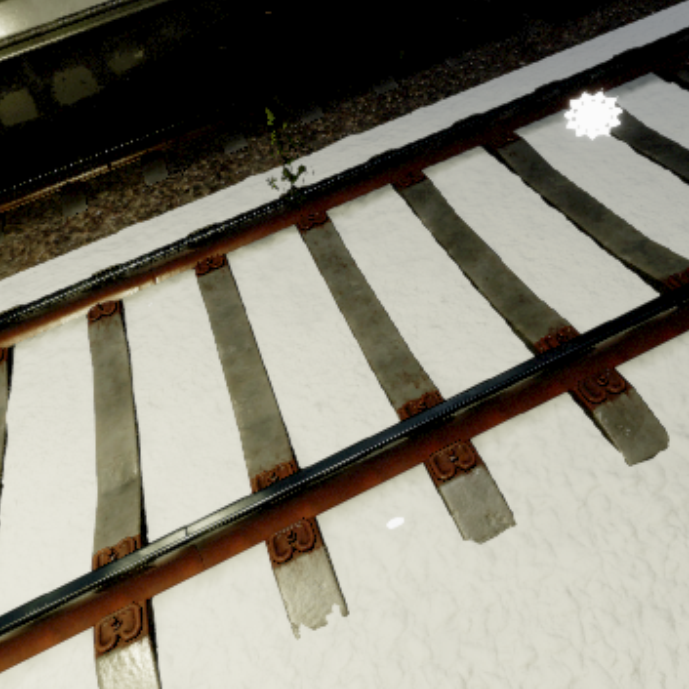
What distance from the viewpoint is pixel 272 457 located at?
315 centimetres

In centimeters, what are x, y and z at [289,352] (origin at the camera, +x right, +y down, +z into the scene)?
(-31, 1, 369)

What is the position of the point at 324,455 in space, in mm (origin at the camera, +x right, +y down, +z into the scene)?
(-92, 504, 3161)

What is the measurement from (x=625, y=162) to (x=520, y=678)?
10.3 feet

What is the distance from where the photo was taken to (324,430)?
10.7ft

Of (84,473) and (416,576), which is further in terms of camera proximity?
(84,473)

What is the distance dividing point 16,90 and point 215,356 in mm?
3077

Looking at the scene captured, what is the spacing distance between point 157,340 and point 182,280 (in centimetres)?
53

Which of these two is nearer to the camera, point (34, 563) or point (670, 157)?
point (34, 563)

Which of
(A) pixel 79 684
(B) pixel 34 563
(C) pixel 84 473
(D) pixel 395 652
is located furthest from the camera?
(C) pixel 84 473

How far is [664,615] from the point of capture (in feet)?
8.06

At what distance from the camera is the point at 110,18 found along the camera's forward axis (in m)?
4.61

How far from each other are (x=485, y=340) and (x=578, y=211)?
3.73ft

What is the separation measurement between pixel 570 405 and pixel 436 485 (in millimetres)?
742

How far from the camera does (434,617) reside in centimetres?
262

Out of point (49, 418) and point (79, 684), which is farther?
point (49, 418)

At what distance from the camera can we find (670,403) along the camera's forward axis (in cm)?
287

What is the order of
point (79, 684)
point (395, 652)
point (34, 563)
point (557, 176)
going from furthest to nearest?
point (557, 176) > point (34, 563) > point (79, 684) > point (395, 652)

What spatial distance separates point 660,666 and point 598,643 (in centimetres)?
20

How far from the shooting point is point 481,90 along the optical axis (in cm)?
532

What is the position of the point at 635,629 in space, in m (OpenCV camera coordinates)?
(1.05, 0.99, 2.47)

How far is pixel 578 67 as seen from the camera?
201 inches

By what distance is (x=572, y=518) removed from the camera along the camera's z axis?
2.70 m
